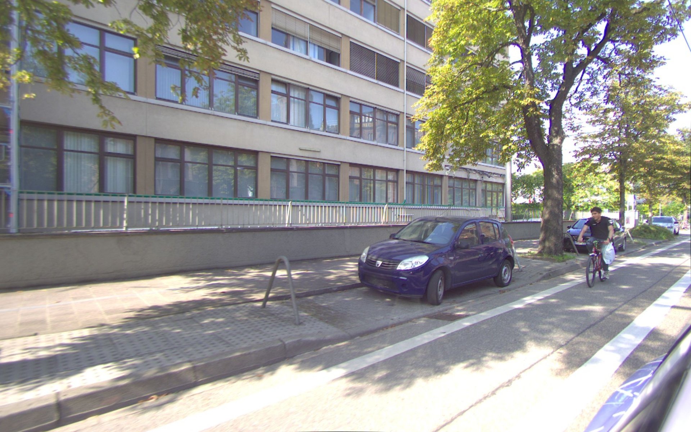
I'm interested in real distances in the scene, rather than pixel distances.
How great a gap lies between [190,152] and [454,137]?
483 inches

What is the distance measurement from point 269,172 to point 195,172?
3.85 meters

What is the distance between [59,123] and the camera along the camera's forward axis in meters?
13.7

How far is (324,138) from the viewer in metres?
22.0

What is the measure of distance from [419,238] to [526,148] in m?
9.48

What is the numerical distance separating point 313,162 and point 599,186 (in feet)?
124

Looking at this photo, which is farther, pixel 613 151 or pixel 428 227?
pixel 613 151

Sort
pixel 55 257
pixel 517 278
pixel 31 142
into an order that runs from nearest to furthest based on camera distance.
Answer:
1. pixel 55 257
2. pixel 517 278
3. pixel 31 142

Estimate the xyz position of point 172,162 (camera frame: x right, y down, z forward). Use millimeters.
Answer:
(-7934, -2255, 16836)

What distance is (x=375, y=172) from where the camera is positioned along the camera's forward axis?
25.4m

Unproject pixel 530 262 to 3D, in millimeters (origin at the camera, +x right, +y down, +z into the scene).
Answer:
(5606, 1433, 10555)

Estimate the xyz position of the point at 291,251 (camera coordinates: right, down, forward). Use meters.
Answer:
(-1.36, 1.05, 9.89)

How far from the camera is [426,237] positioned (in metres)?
7.06

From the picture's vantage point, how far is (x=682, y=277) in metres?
8.44

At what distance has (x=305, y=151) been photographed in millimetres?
21119

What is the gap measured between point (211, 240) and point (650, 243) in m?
20.5

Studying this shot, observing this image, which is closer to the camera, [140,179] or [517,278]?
[517,278]

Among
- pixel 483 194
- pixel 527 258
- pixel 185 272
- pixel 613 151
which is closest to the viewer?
pixel 185 272

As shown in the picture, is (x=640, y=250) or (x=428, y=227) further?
(x=640, y=250)

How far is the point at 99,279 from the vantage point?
6991 mm

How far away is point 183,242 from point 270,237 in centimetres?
219

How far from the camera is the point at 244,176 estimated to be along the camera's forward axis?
19.2 m

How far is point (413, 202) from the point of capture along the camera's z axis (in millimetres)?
27905
